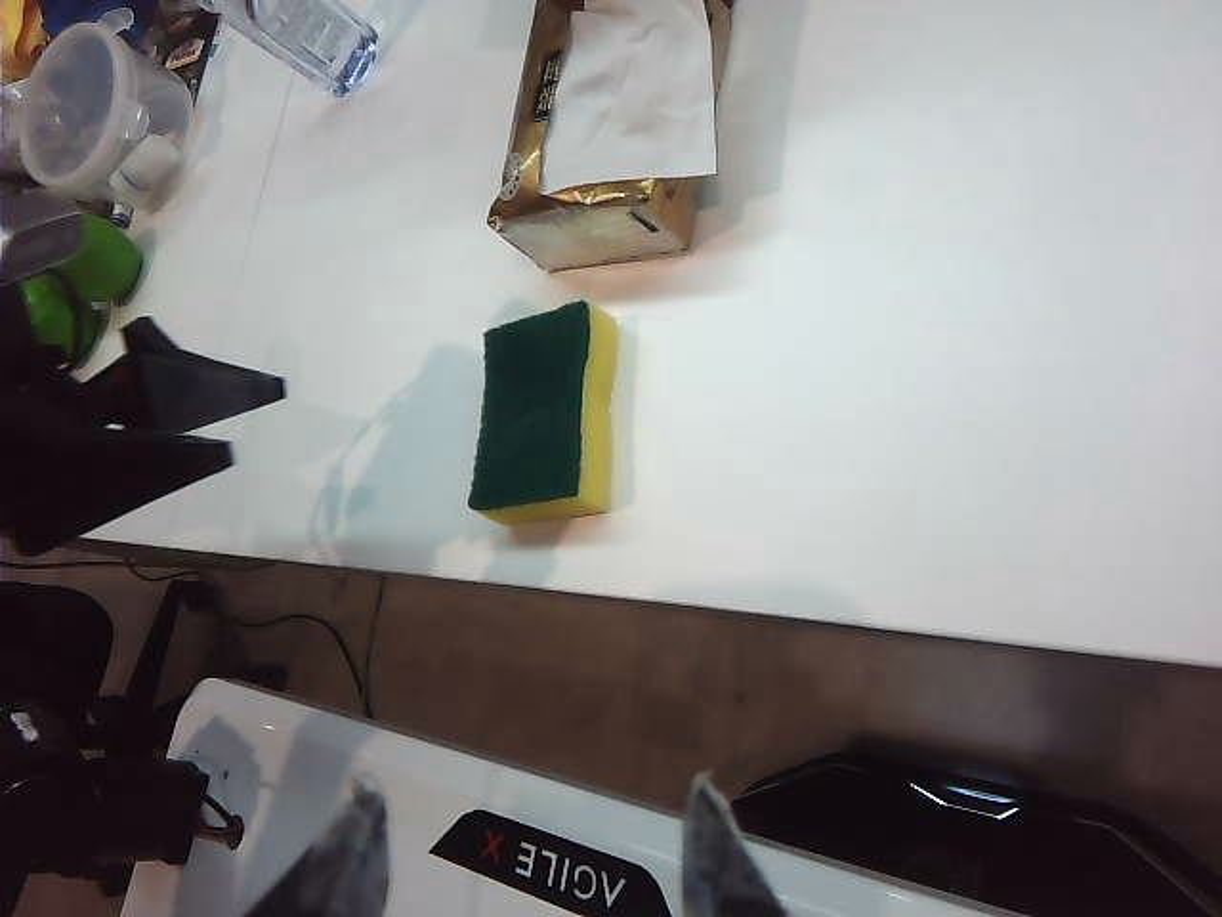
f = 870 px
To reach the sponge, which is stationary, would the bottle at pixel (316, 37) move closer to the camera or farther from the camera?
=> closer
Answer down or up: on screen, which way is the tissue pack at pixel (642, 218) from the sponge?
=> up
Seen from the wrist camera, is moving the bottle toward the tissue pack a move to the right or to the left?
=> right
